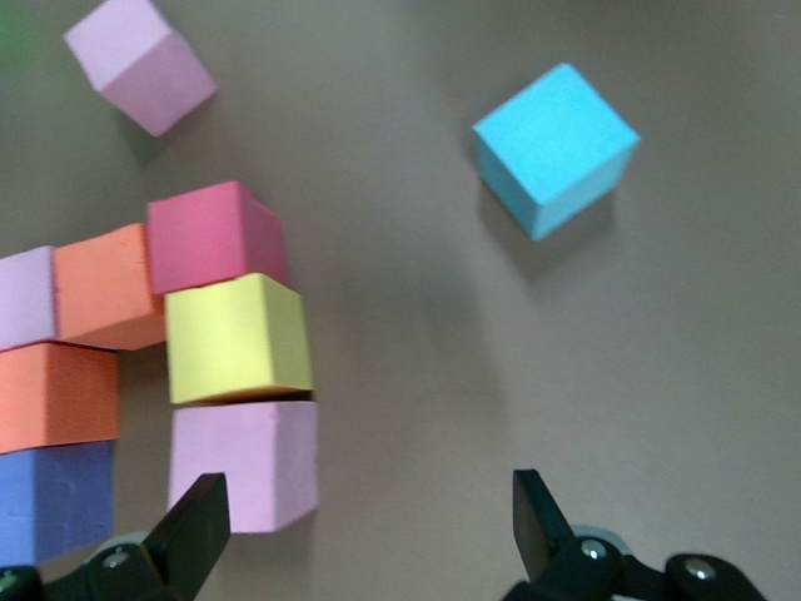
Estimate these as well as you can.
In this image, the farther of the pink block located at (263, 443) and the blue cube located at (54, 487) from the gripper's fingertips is the blue cube.
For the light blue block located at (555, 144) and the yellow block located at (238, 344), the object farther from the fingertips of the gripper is the light blue block.
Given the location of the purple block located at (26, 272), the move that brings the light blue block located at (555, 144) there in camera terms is 311 millimetres left, 63 millimetres down and 46 millimetres forward.
